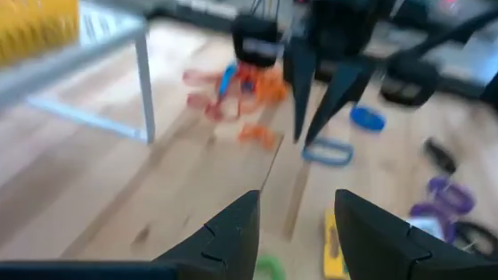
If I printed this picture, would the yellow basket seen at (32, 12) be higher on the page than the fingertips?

yes

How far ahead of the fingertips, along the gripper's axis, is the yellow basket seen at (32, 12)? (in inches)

3.4 inches

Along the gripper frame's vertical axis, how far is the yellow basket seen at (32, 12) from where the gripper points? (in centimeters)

7.3 centimeters up

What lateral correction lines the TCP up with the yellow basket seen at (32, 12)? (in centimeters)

15.0 centimeters to the left

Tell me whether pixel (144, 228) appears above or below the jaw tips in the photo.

below

